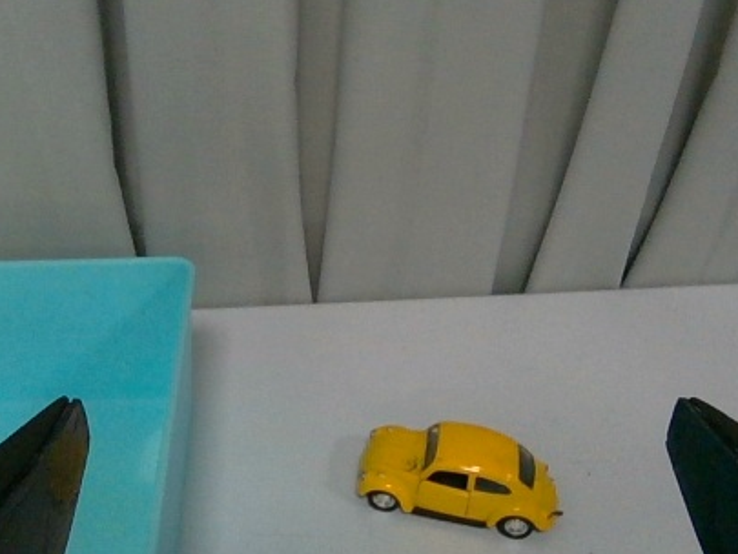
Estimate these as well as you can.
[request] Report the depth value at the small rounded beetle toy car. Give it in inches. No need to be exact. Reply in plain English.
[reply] That's 15 in.
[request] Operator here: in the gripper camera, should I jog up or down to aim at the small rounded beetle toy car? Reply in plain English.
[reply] That's a move down.
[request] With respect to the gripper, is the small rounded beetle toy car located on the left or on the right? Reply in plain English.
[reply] Right.
